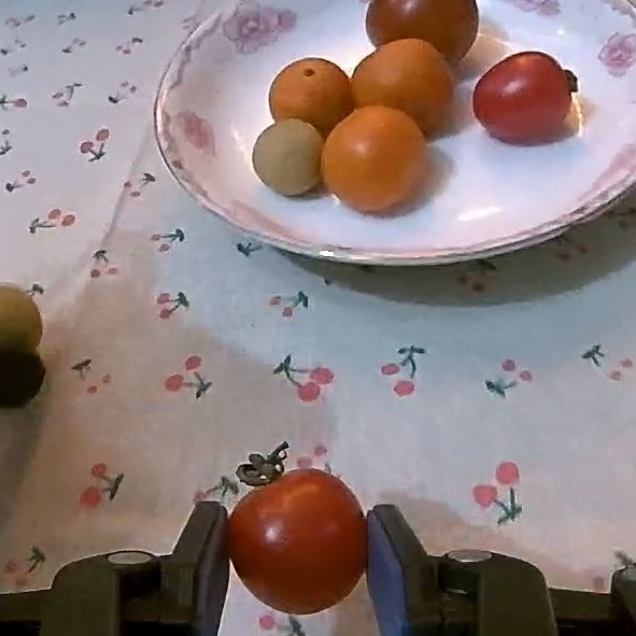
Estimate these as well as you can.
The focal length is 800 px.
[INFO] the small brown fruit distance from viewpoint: 25.5 centimeters.
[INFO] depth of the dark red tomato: 26.9 centimeters.
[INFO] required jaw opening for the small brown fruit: 2.3 centimeters.
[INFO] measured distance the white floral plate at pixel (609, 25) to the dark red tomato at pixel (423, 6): 7.1 centimeters.
